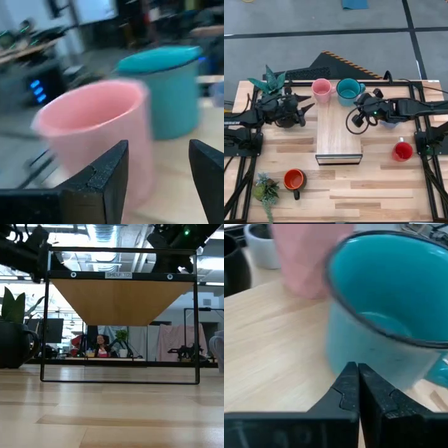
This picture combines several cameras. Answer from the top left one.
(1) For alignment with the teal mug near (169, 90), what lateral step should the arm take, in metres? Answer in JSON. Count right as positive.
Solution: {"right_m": 0.025}
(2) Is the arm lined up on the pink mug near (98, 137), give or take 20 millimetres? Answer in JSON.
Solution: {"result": false}
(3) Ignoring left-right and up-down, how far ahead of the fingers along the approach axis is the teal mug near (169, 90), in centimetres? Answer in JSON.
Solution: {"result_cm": 14.7}
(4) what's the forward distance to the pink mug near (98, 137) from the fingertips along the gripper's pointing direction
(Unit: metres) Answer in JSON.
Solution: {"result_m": 0.033}
